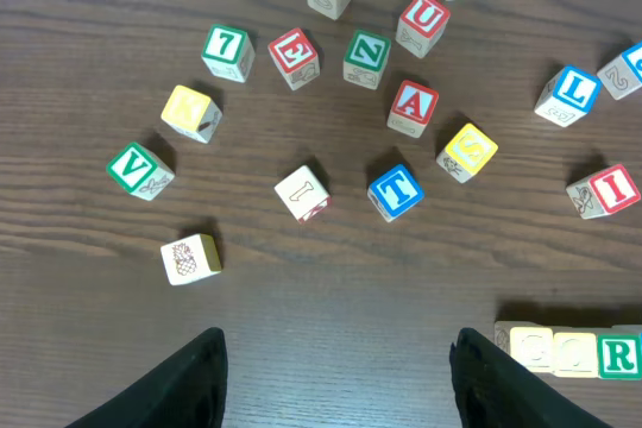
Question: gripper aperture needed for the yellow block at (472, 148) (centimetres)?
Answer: Probably around 2.9 centimetres.

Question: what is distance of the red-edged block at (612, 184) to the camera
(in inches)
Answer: Around 11.1 inches.

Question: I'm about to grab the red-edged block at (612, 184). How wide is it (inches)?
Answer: 1.1 inches, roughly.

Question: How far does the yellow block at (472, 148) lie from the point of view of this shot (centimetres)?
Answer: Somewhere near 28.8 centimetres.

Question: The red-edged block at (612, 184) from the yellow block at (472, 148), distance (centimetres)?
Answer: That's roughly 10.7 centimetres.

